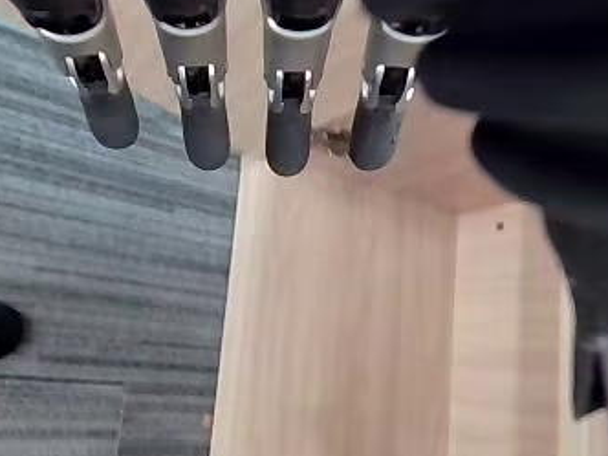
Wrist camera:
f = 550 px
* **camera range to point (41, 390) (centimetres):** 57
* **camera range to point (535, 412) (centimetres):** 71
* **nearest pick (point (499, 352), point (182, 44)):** point (182, 44)
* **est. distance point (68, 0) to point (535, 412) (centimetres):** 75
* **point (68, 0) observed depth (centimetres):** 10
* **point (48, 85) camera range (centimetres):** 63
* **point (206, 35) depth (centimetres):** 13
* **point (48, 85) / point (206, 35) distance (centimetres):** 58
